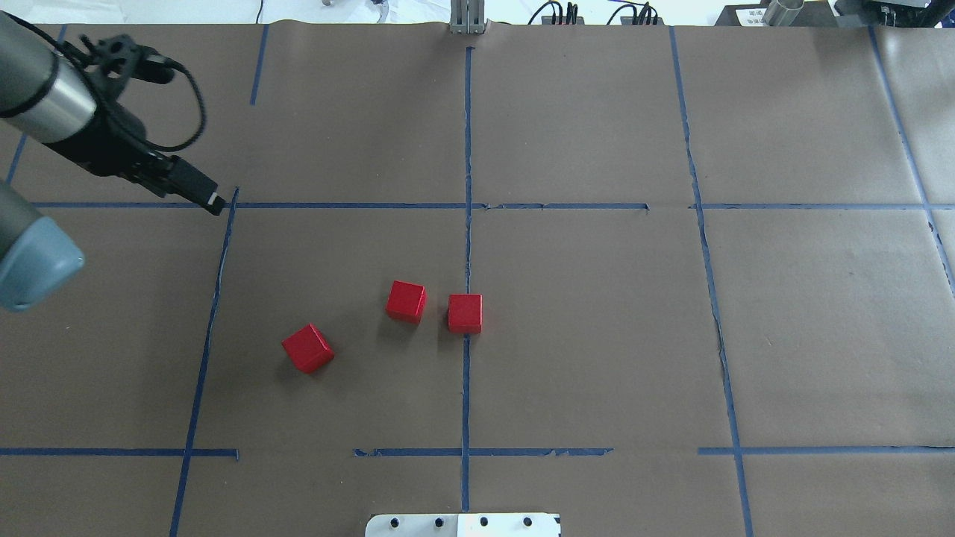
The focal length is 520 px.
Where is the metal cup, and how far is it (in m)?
(779, 13), 1.071 m
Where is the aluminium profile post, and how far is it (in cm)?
(467, 17), 99.2 cm
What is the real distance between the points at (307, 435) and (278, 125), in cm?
54.9
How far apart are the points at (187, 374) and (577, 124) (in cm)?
77.5
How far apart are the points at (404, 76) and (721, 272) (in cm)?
66.8
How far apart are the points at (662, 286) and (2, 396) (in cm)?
102.1
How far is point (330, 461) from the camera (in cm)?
75.1
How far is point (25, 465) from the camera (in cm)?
73.8
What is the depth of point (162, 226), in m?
0.883
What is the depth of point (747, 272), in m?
0.859
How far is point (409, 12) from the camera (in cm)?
119.1
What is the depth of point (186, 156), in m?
0.930
